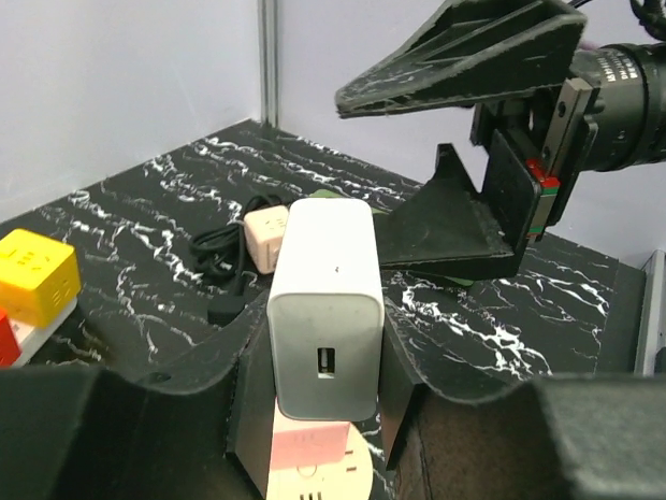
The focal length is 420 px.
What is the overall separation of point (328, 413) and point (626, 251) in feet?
2.231

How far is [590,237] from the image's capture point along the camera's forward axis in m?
0.647

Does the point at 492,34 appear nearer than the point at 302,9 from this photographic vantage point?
Yes

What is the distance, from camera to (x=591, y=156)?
0.622 ft

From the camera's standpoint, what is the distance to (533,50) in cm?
13.8

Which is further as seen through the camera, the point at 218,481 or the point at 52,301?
the point at 52,301

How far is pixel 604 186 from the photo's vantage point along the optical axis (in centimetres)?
60.3

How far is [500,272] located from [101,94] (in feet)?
2.007

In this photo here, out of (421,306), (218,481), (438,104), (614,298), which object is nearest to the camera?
(218,481)

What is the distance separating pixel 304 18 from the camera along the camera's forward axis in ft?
2.430

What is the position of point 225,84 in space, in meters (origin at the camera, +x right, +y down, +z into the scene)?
(-0.200, -0.305, 0.774)

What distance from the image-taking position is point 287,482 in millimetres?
301

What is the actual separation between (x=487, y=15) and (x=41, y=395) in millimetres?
200

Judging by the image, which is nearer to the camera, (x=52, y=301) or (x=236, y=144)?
(x=52, y=301)

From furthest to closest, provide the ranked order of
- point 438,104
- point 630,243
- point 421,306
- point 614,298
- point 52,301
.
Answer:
1. point 630,243
2. point 614,298
3. point 421,306
4. point 52,301
5. point 438,104

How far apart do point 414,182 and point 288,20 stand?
1.236 ft

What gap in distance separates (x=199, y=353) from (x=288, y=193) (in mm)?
575

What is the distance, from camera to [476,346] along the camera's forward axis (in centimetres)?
44.8

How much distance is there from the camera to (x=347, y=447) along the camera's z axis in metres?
0.324

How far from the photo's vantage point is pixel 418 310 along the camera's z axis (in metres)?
0.484

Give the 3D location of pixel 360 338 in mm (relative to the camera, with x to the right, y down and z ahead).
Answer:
(7, 23, 111)

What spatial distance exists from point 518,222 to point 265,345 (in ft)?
0.450

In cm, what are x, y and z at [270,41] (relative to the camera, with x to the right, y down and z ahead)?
(-11.8, -39.2, 78.7)
